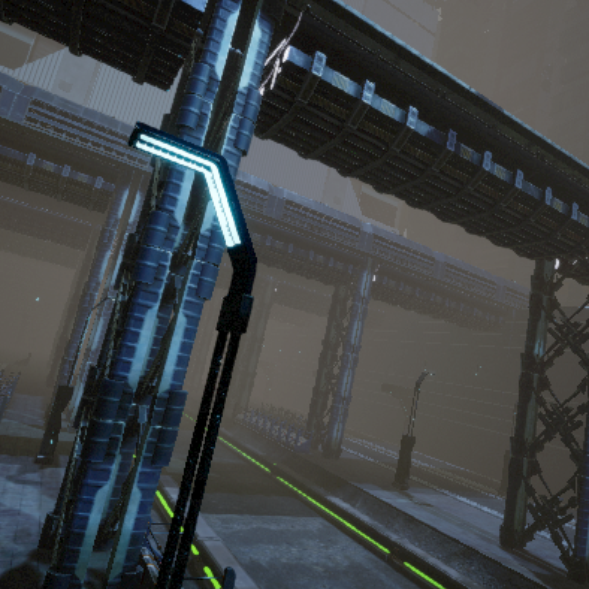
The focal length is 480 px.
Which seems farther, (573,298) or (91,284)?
(573,298)

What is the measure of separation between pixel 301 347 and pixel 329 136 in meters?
51.6

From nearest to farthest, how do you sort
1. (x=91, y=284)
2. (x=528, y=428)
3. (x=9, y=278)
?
(x=528, y=428), (x=91, y=284), (x=9, y=278)

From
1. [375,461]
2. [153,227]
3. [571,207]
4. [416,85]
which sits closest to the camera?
[153,227]

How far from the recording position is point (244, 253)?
3.16 metres

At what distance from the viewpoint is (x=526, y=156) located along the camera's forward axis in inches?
511

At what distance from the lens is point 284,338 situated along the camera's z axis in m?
67.1

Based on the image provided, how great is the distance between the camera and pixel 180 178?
8951mm

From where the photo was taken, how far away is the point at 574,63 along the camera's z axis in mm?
48503

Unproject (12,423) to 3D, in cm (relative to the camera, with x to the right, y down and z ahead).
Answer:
(-1169, 541, 2143)

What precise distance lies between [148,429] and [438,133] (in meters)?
9.52

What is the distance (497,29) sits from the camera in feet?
219

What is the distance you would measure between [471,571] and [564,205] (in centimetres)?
1182

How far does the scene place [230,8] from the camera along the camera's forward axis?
9526mm

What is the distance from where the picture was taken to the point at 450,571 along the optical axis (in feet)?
45.4

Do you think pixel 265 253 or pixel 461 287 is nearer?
pixel 265 253

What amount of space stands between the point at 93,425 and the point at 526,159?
12525 millimetres

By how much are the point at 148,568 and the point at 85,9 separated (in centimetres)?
1020

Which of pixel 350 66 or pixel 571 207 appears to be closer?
pixel 350 66

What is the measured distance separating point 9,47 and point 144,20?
4458 cm

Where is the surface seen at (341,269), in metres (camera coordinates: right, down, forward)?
(2.89, -1.48, 28.10)

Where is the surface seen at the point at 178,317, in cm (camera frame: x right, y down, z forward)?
(-203, 41, 881)

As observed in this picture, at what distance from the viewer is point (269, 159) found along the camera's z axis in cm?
5398
